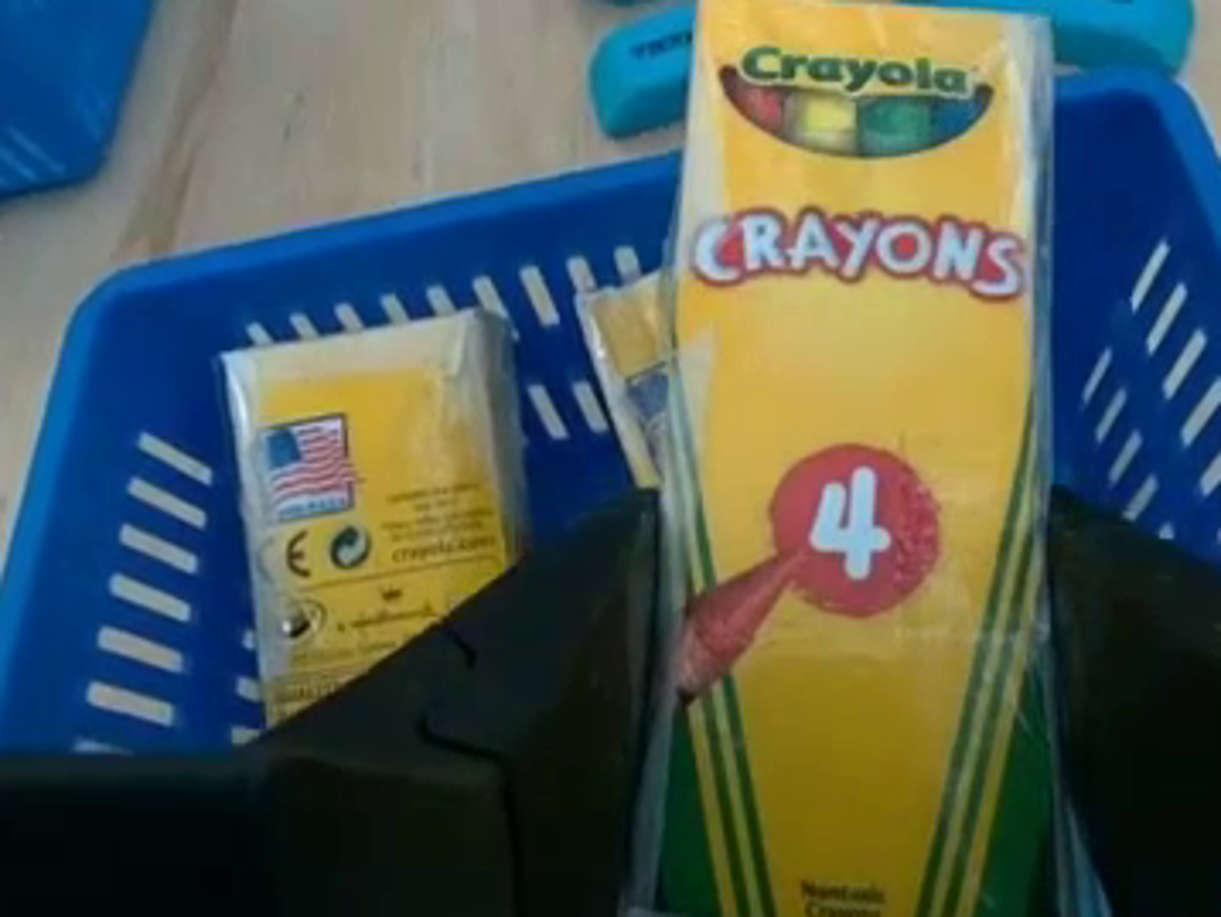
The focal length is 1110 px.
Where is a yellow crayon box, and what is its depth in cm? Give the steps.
Location: (370, 414)
Endpoints: (246, 533), (520, 499)
Size in the image = √((520 - 246)² + (533 - 499)²) = 276 px
Real size ≈ 3.6 cm
Distance = focal length × real size / size in the image = 1110 × 3.6 / 276 = 14.5 cm
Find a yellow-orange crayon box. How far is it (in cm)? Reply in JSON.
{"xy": [854, 823], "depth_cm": 8.7}
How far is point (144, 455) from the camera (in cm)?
14.8
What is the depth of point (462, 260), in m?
0.15
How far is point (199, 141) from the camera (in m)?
0.26
